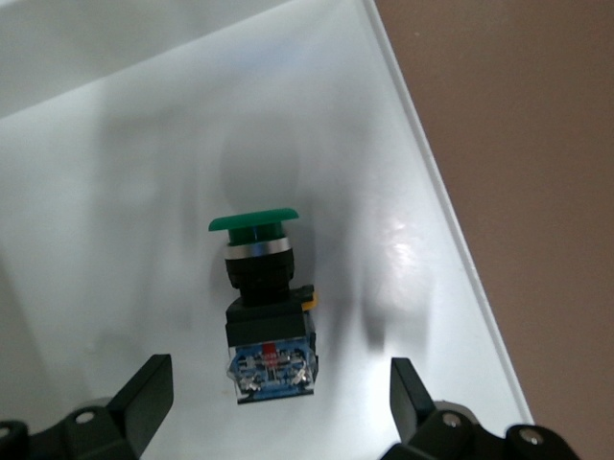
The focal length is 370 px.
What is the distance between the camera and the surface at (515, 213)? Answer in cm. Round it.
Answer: Close to 19 cm.
